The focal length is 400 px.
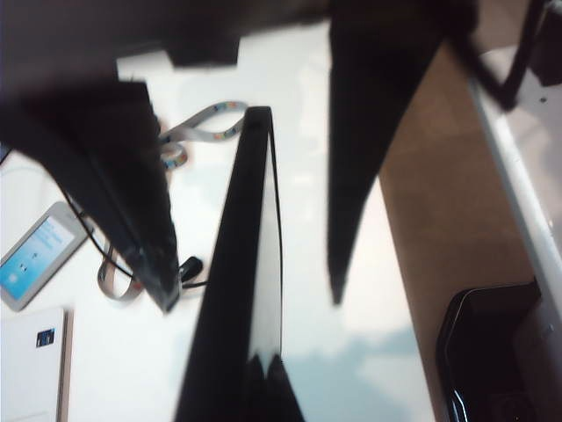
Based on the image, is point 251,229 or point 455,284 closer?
point 251,229

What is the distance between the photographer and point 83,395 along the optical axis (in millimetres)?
349

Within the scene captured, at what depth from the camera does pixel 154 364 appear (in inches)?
13.79

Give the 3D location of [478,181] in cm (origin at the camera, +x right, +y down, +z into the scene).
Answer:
(58.9, -9.5, 124.5)

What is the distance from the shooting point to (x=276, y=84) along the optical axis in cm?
48.2

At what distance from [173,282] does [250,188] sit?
0.185ft

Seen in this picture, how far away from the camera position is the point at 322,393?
314mm

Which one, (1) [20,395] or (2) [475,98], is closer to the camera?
(1) [20,395]

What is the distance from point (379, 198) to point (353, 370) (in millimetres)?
159

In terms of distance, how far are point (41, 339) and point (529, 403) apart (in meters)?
0.896

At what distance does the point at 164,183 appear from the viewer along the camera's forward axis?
143 millimetres

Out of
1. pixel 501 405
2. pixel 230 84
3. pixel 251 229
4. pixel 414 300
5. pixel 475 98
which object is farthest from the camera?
pixel 414 300

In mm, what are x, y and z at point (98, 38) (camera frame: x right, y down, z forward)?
(-50, -46, 106)

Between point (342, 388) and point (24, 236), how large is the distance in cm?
37.4

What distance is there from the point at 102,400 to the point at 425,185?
112.9cm

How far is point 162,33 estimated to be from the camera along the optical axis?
0.101 meters

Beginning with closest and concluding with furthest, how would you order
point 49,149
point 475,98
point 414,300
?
point 49,149
point 475,98
point 414,300

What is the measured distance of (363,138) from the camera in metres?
0.097

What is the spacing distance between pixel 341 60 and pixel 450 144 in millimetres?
1361

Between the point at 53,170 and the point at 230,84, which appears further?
the point at 230,84

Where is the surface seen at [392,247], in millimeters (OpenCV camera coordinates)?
(94, 32, 360)

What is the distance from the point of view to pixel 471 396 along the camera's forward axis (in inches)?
33.50

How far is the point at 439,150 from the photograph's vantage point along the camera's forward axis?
1.323 meters
